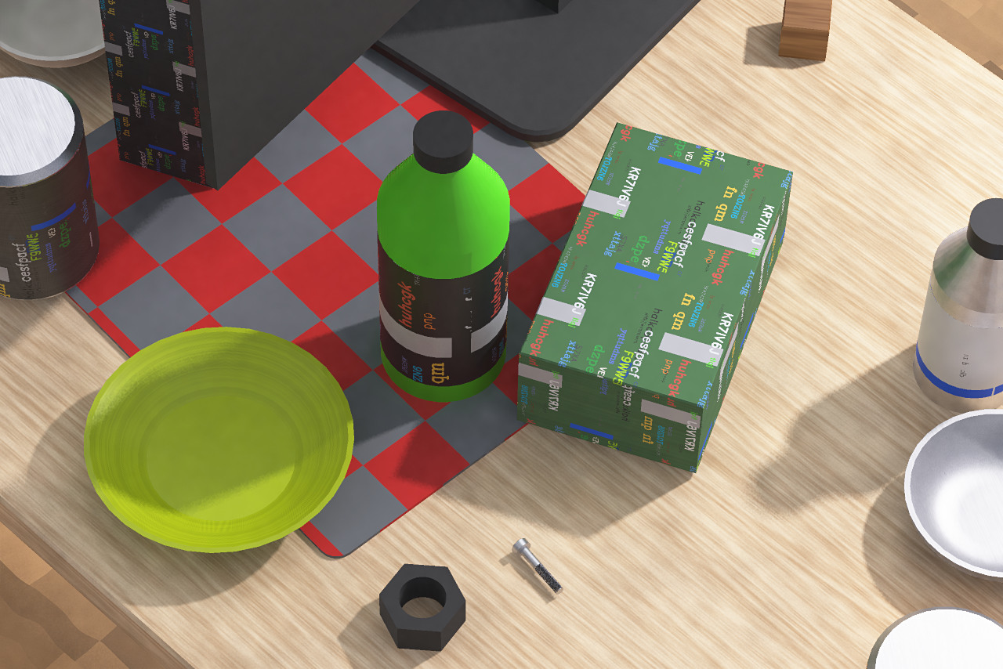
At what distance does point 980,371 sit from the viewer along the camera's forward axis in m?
1.772

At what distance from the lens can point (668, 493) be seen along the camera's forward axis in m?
1.773

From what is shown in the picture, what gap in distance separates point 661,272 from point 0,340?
1.186ft

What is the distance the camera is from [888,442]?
1.794m

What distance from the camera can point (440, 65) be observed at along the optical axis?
1.923 m

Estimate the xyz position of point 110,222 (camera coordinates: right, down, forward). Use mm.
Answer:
(-217, -62, 1868)

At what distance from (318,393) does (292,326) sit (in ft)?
0.200

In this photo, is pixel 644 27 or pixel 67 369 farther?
pixel 644 27

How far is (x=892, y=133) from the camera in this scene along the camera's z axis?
191.4cm

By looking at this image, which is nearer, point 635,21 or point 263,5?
point 263,5

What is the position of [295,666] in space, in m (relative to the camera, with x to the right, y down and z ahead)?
(-0.105, 0.169, 1.711)

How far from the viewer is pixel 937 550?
1.723 m

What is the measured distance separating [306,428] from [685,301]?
0.692 feet

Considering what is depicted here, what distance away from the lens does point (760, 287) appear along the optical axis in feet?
5.977

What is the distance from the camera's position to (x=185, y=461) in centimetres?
177.4

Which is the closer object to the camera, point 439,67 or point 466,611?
point 466,611

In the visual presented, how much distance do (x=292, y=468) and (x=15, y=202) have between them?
0.660 ft

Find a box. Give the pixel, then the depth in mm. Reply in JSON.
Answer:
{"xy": [653, 297], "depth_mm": 1765}

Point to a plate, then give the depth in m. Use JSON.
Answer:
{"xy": [219, 439], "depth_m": 1.782}
